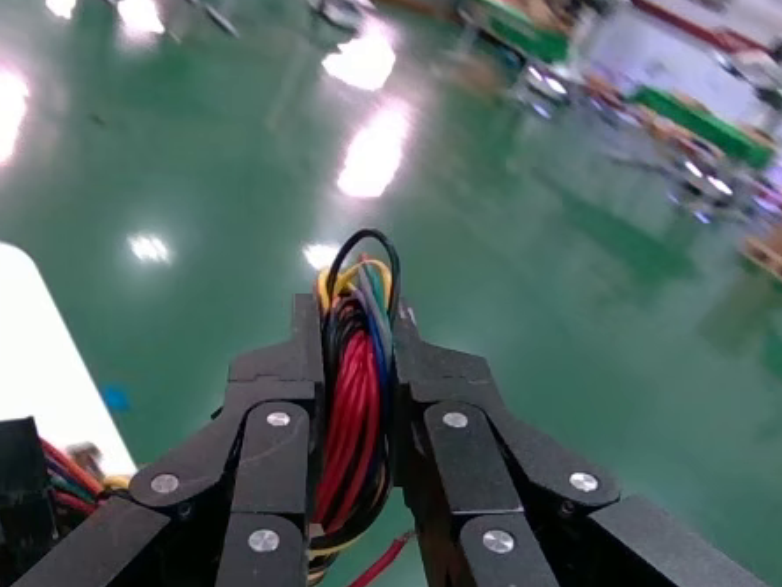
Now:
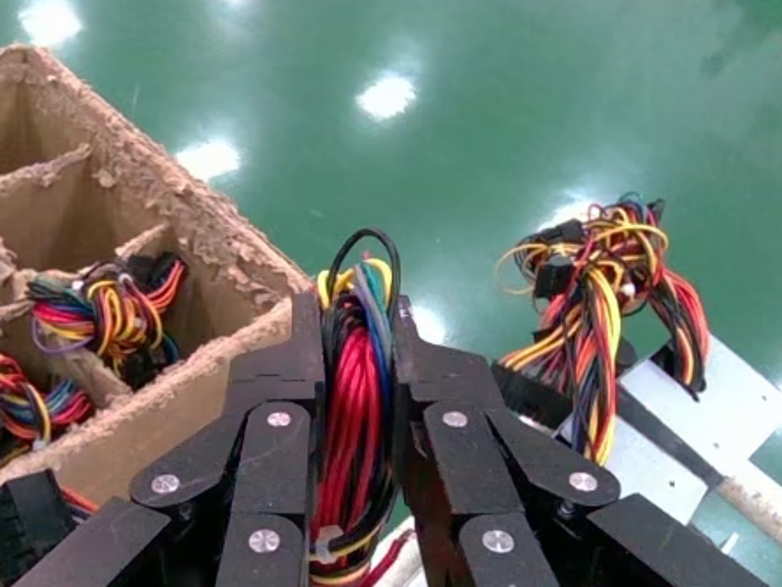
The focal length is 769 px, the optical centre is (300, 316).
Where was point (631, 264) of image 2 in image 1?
out of view
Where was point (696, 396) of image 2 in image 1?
out of view
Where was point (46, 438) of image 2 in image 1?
out of view
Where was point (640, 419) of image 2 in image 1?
out of view
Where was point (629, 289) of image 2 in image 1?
out of view
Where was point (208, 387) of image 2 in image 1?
out of view
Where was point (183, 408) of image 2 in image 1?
out of view
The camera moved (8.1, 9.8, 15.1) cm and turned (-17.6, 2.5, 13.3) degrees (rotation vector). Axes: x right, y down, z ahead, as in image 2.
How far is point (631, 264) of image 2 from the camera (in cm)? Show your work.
Same point in image 1: out of view, so can't triangulate
Depth ≈ 37.7 cm
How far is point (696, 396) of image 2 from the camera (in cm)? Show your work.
Same point in image 1: out of view, so can't triangulate
Depth ≈ 35.7 cm
